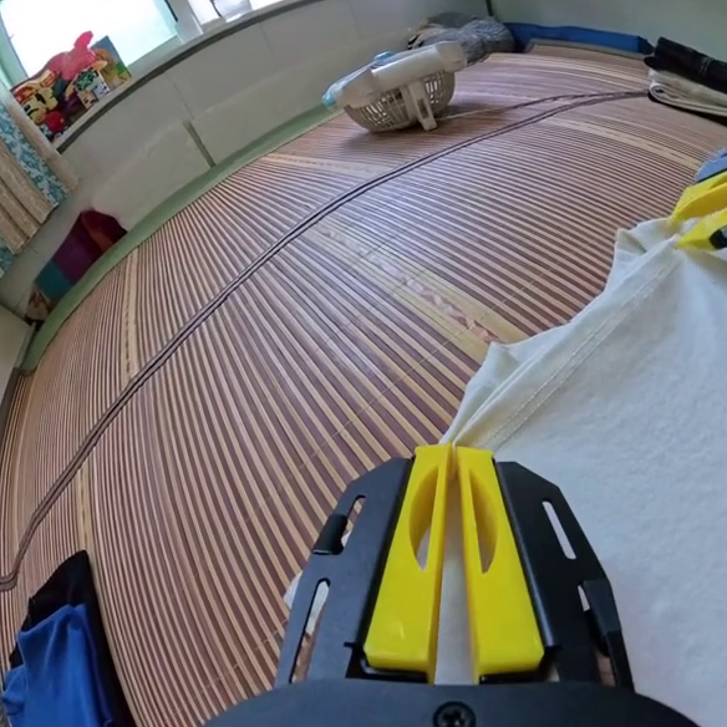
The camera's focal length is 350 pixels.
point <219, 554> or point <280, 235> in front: point <219, 554>
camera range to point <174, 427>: 0.378 metres
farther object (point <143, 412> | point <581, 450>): point <143, 412>
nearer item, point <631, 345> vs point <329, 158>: point <631, 345>
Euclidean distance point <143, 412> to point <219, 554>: 0.268 metres
